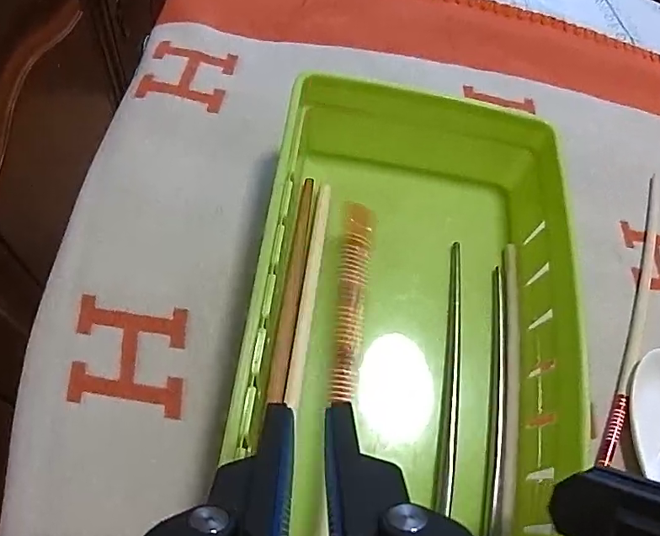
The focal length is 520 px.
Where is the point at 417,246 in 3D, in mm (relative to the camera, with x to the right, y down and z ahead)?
(39, -9, 227)

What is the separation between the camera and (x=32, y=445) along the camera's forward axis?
0.547 ft

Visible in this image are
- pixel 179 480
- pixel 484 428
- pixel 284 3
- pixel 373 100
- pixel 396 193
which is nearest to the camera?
pixel 179 480

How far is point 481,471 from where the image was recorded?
0.608 feet

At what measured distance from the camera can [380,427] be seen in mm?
190

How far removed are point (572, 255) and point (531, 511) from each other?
0.098 meters

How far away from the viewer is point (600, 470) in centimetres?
12.7

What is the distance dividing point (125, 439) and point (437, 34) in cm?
28.2

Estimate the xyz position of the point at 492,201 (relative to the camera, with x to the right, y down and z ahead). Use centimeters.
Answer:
(7.9, -3.2, 24.3)

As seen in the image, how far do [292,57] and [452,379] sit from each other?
0.190 meters

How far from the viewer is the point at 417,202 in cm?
23.7

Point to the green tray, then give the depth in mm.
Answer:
(563, 218), 196 mm

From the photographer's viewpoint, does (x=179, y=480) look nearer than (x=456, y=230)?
Yes

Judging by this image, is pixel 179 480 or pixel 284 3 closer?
pixel 179 480

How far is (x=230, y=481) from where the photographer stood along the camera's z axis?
0.304ft

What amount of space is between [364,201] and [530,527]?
0.507 ft

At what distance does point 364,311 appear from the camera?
0.690 ft

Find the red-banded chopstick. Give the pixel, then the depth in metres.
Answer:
(351, 295), 0.213 metres

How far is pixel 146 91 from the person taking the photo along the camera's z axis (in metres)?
0.243
